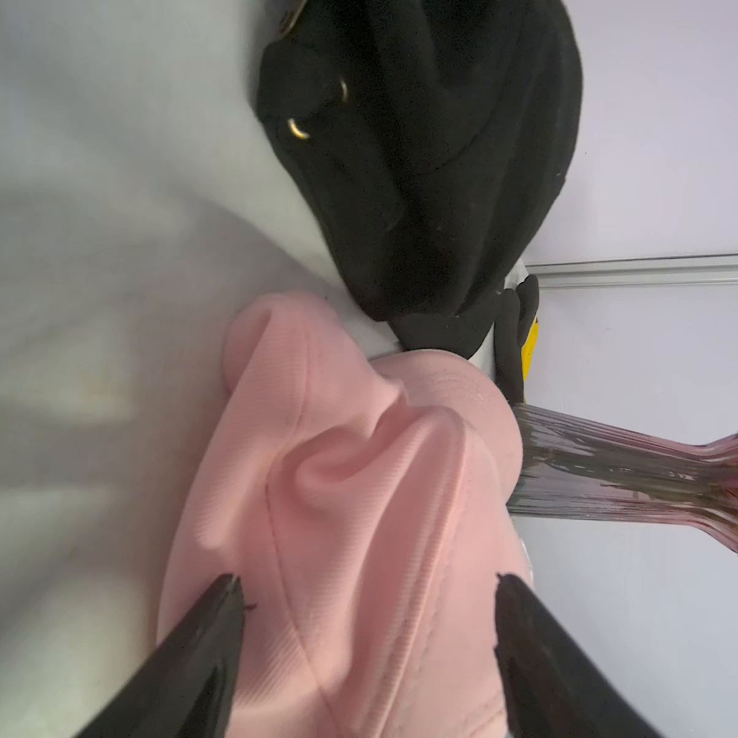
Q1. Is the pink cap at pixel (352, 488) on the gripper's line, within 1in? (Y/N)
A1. Y

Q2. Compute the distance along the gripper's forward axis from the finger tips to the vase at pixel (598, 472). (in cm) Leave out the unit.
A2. 21.5

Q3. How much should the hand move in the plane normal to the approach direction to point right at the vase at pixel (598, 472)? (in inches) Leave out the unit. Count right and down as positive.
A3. +7.6, +5.9

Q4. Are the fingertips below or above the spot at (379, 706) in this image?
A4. above

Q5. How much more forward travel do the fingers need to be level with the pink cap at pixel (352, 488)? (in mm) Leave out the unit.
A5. 21

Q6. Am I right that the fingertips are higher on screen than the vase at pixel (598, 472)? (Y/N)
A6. N

